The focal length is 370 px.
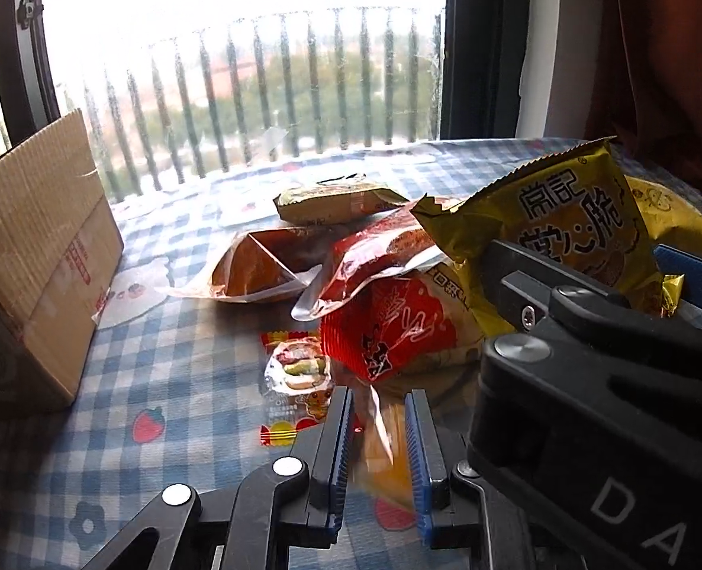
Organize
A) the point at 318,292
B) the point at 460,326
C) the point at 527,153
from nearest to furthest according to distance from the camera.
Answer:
the point at 460,326 < the point at 318,292 < the point at 527,153

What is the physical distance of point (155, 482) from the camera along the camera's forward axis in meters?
0.145

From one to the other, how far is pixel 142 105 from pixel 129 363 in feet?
1.718

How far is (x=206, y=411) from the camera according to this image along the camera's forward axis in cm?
17.9

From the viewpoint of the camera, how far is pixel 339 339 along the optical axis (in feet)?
0.577

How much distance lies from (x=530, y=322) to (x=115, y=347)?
0.837 feet

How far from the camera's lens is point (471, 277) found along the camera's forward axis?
106 mm

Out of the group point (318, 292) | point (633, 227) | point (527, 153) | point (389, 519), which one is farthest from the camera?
point (527, 153)

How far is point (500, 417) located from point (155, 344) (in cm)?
23.2

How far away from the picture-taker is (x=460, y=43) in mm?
521

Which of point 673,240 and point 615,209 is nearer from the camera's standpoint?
point 615,209

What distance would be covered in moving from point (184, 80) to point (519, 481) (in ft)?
2.215

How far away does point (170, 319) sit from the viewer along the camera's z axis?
0.235 metres

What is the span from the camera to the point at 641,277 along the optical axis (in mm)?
99

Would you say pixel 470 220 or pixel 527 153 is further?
pixel 527 153

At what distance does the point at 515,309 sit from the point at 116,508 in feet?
0.660

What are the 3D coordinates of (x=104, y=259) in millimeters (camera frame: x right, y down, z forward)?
(-215, -25, 264)

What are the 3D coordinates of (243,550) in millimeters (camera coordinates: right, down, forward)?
(-20, 46, 49)

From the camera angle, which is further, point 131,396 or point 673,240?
point 131,396

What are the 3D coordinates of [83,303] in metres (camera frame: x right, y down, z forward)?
(-0.201, 0.011, 0.219)

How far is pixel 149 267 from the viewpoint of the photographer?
28.6 centimetres

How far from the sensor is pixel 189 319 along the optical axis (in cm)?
23.4

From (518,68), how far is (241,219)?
1.761 ft
